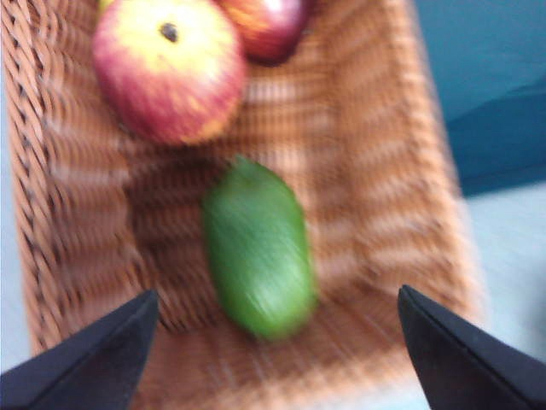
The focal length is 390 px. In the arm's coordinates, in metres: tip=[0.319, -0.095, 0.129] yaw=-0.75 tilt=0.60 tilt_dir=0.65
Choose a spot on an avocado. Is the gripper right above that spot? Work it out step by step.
Avocado: at (256, 252)
Going straight down, the gripper lands at: (269, 298)
Offset right in the image: about -0.006 m
Offset up in the image: about 0.019 m
Image right, in the arm's axes = (cos(yaw), sin(yaw)) = (cos(-0.75), sin(-0.75)) = (0.732, -0.682)
Image up, in the arm's axes = (-sin(yaw), cos(yaw)) = (0.682, 0.732)
Move = offset right * image right + offset up * image up = -0.006 * (0.732, -0.682) + 0.019 * (0.682, 0.732) = (0.009, 0.018) m
Target = tip + move = (0.319, -0.095) + (0.009, 0.018) = (0.328, -0.077) m
Length of the move = sqrt(0.009^2 + 0.018^2) = 0.02012 m
Lined up (within 0.02 m)? 0.02012 >= 0.02, so no
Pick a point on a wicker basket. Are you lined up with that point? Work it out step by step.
Wicker basket: at (34, 213)
Going straight down, the gripper lands at: (269, 298)
Offset right in the image: about -0.097 m
Offset up in the image: about 0.034 m
Image right, in the arm's axes = (cos(yaw), sin(yaw)) = (cos(-0.75), sin(-0.75)) = (0.732, -0.682)
Image up, in the arm's axes = (-sin(yaw), cos(yaw)) = (0.682, 0.732)
Move = offset right * image right + offset up * image up = -0.097 * (0.732, -0.682) + 0.034 * (0.682, 0.732) = (-0.048, 0.091) m
Target = tip + move = (0.319, -0.095) + (-0.048, 0.091) = (0.271, -0.004) m
Length of the move = sqrt((-0.048)^2 + 0.091^2) = 0.103 m
Lined up (within 0.02 m)? 0.103 >= 0.02, so no
